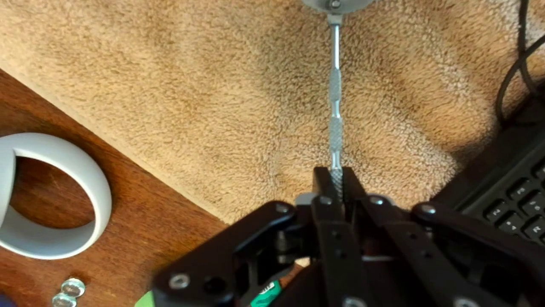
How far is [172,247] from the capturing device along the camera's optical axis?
262 mm

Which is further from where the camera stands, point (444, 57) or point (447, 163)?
point (447, 163)

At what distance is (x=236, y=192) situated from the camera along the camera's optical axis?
9.14 inches

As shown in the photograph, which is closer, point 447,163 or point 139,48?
point 139,48

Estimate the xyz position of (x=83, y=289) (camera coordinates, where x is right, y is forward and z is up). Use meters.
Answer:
(-0.166, 0.272, -0.117)

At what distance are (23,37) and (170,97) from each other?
0.295 ft

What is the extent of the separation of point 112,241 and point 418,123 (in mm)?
253

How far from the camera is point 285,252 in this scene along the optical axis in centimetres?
12.2

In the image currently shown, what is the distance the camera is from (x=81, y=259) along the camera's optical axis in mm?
264

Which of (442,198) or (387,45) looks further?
(442,198)

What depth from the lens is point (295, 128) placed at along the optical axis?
0.214 m

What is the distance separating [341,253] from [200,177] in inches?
6.27

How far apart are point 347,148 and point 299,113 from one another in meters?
0.041

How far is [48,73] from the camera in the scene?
196mm

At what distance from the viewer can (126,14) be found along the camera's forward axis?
0.180 metres

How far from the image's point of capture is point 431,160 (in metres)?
0.215

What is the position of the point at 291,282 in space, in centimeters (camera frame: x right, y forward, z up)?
(0.5, 8.7, -3.6)

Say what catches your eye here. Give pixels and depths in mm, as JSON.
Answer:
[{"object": "metal spatula", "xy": [336, 91], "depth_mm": 164}]
